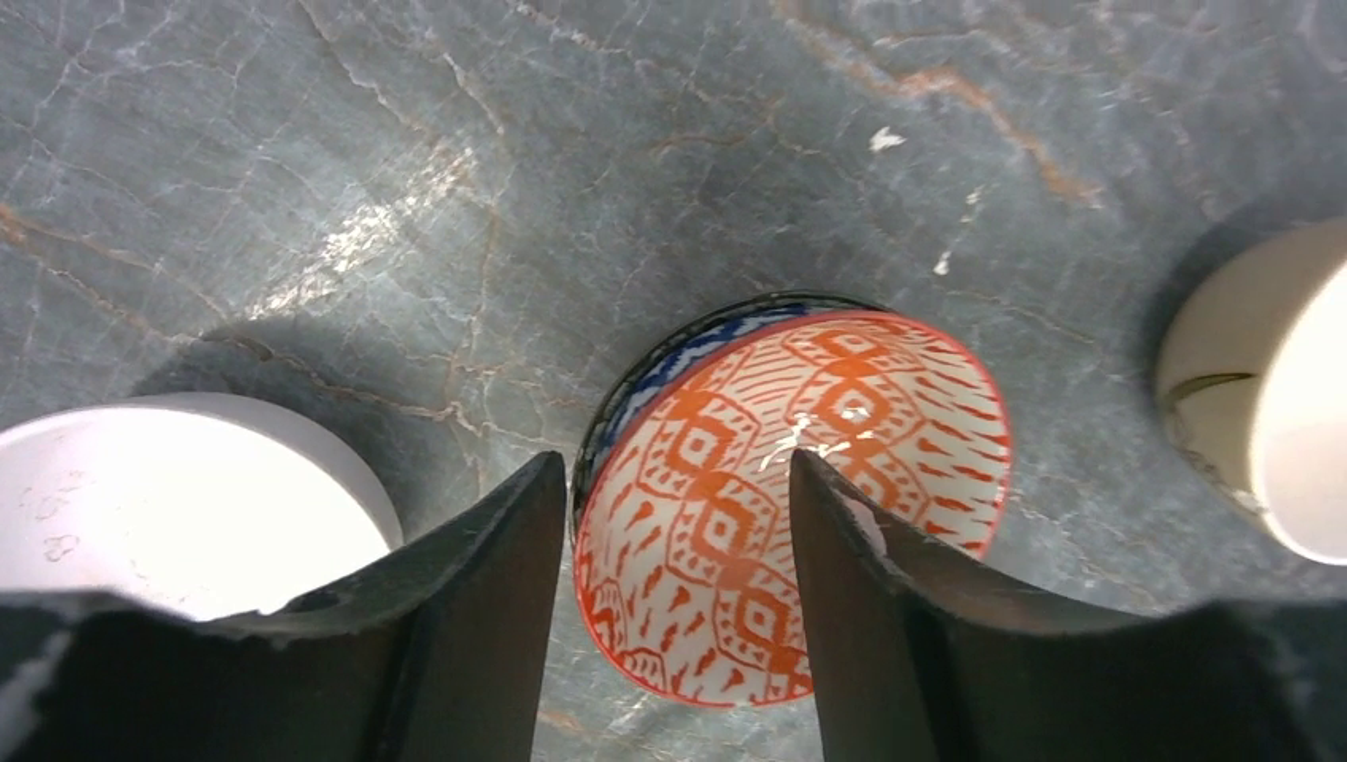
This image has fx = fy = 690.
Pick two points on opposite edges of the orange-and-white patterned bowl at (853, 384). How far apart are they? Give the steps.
Actual size ≈ 11.4 cm
Edge pixels: (602, 650), (967, 352)
Size in pixels = sqrt((967 - 602)^2 + (650 - 352)^2) = 471 px
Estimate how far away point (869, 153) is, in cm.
22.0
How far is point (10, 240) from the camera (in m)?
0.18
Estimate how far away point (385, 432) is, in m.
0.21
